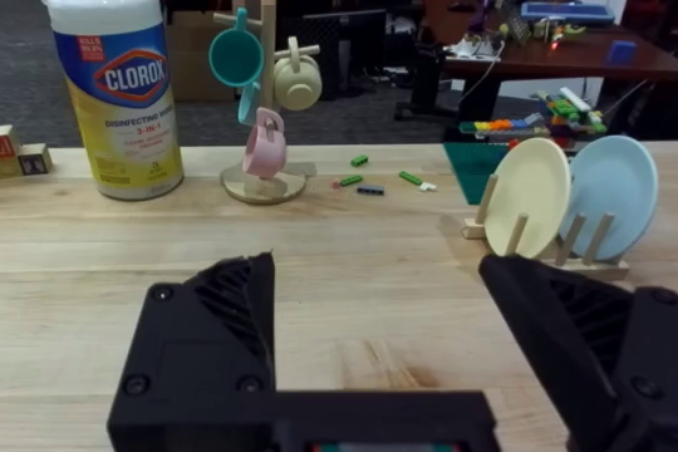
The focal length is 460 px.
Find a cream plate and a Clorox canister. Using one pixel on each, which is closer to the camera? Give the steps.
Cream plate: pixel (526, 197), depth: about 41.9 cm
Clorox canister: pixel (118, 93), depth: about 46.7 cm
Comparison: 41.9 < 46.7
Answer: cream plate
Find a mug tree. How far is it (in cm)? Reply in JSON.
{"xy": [269, 63], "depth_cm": 48.8}
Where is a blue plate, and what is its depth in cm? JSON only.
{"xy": [614, 193], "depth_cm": 40.9}
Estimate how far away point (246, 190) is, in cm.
54.3
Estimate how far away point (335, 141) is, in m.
2.576
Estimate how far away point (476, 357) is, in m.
0.359
